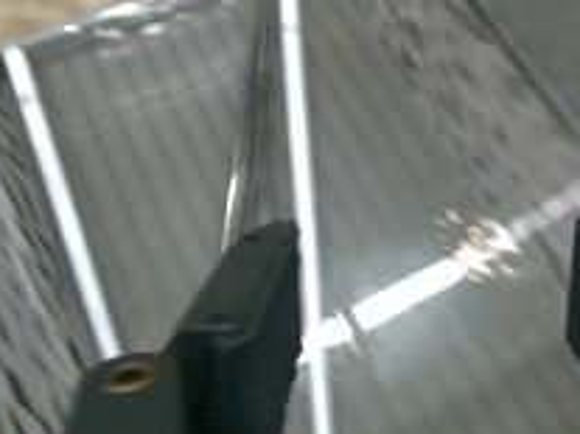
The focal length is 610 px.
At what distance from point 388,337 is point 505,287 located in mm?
46

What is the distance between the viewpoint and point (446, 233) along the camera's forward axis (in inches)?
8.59

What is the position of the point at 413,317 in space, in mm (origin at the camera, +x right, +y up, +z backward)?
(43, -35, -208)

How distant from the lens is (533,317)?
0.202m

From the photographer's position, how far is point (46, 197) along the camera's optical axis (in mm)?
240

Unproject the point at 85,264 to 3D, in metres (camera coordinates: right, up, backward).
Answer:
(-0.069, -0.017, -0.225)

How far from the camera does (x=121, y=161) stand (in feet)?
0.811

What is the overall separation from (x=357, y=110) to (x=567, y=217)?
0.092 m

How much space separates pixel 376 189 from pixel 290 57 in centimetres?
6.7

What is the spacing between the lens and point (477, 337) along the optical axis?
0.202 metres

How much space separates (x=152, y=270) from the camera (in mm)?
226

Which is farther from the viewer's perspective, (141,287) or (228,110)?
(228,110)

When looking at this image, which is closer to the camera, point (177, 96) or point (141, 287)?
point (141, 287)

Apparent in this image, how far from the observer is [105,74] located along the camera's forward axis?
0.266 m

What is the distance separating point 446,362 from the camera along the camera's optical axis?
20.0 cm

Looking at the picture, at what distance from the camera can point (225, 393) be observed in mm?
71

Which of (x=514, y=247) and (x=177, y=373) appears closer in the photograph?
(x=177, y=373)

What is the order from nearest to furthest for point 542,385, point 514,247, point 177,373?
point 177,373 < point 542,385 < point 514,247

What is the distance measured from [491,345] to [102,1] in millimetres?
215

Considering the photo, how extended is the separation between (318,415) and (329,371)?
1.5cm

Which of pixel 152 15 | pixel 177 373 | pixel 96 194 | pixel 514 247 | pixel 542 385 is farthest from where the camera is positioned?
pixel 152 15

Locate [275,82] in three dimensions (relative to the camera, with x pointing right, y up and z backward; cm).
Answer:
(-0.5, 5.5, -25.4)

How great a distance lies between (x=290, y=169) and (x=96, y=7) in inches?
4.56
